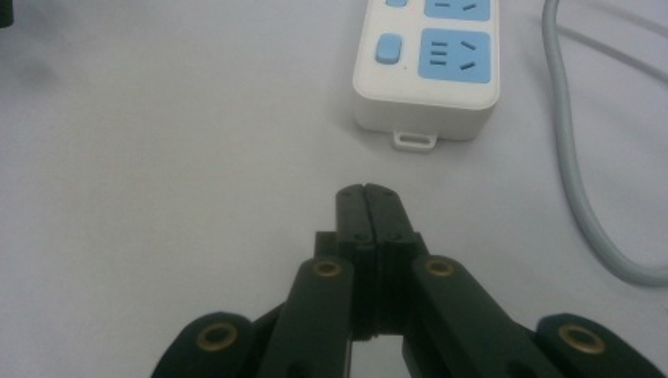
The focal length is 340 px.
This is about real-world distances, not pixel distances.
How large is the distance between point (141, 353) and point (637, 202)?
0.781 ft

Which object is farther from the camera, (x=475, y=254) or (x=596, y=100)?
(x=596, y=100)

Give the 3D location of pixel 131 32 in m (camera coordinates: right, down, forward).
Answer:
(-0.139, -0.107, 0.233)

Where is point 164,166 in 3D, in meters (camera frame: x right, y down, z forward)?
(-0.092, -0.012, 0.186)

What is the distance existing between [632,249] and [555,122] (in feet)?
0.23

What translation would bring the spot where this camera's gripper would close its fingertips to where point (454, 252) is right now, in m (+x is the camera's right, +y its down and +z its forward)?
(0.047, 0.023, 0.045)

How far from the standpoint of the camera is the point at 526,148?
0.18 metres

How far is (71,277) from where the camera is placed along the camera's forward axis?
16.3 centimetres

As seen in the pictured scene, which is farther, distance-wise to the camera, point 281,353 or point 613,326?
point 613,326

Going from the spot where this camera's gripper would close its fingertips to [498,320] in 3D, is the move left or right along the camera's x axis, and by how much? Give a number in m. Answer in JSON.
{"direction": "right", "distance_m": 0.019}

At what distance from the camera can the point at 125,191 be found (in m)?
0.18

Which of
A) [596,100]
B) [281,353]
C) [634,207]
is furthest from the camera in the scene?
[596,100]

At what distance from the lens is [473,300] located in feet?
0.20

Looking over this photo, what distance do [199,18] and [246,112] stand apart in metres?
0.09

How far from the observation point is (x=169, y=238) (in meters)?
0.17

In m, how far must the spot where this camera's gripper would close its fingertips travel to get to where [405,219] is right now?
0.02

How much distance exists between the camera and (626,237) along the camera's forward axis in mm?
156

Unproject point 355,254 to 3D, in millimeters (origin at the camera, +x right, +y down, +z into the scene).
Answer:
(5, 16, 81)

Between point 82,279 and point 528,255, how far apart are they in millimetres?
209

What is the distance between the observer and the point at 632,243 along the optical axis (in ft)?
0.51

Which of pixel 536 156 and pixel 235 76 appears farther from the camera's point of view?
pixel 235 76

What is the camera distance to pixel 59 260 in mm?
167

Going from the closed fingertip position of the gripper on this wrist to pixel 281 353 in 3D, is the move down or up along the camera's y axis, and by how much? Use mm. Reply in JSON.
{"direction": "down", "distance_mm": 18}

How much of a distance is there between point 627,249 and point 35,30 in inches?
14.93

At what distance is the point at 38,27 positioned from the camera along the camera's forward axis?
24.1 centimetres

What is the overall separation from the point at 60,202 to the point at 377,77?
0.585ft

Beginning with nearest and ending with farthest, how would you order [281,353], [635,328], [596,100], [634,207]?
1. [281,353]
2. [635,328]
3. [634,207]
4. [596,100]
